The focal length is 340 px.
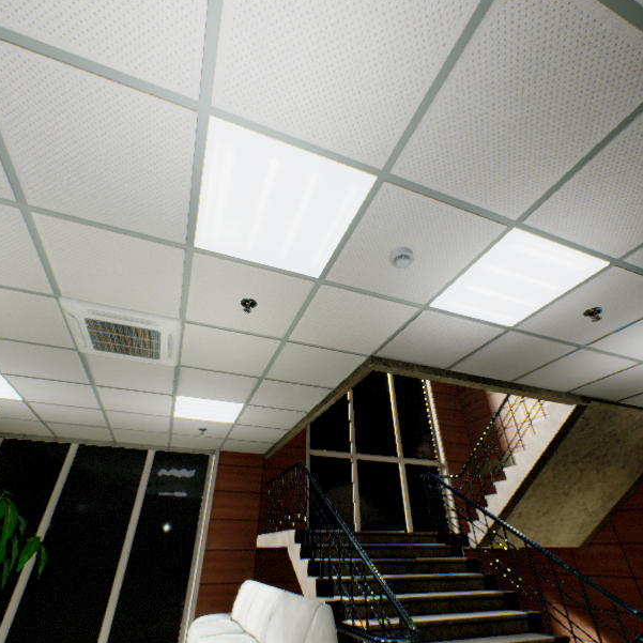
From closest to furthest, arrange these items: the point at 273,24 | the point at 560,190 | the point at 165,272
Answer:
the point at 273,24, the point at 560,190, the point at 165,272

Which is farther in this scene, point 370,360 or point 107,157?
point 370,360

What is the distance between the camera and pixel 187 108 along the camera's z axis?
5.48 feet

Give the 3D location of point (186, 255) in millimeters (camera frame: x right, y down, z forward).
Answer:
(-998, -492, 2519)

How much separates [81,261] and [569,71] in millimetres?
3162

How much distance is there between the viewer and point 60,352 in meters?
3.72

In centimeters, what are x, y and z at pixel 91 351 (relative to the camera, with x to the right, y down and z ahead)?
(-242, 31, 359)

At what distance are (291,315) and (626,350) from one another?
366 centimetres

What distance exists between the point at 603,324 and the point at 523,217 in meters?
1.89

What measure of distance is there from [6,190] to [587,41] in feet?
10.2

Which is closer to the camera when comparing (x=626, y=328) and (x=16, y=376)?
(x=626, y=328)

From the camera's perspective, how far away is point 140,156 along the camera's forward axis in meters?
1.87

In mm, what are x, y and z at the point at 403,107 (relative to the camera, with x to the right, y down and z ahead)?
(403, -1049, 1673)

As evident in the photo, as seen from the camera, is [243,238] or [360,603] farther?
[360,603]

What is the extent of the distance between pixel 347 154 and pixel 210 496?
708 cm

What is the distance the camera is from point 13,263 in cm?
256

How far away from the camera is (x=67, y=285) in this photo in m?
2.77

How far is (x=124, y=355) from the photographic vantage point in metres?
3.67

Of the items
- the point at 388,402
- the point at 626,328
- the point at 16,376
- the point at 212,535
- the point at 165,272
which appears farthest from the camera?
the point at 388,402

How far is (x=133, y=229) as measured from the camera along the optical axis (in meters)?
2.29

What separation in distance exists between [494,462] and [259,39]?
1024 cm

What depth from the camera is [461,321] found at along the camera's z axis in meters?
3.26

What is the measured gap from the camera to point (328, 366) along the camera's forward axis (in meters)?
4.04
